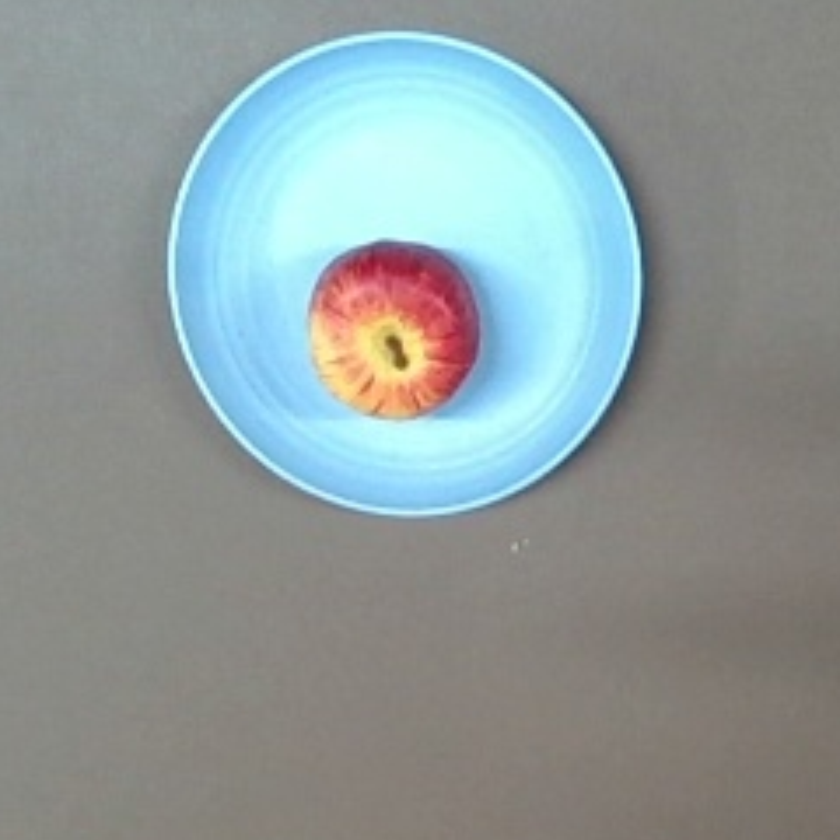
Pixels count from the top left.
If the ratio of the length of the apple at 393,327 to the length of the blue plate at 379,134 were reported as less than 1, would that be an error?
no
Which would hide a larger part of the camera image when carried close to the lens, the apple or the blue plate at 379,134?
the blue plate
